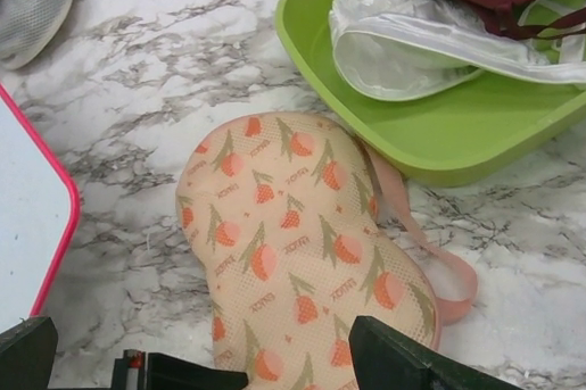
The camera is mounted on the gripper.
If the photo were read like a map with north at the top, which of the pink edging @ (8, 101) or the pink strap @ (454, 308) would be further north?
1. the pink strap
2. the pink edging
2.

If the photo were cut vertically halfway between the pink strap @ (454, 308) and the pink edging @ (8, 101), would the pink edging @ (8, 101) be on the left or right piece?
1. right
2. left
2.

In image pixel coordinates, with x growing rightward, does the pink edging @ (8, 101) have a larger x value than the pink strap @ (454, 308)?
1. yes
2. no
2.

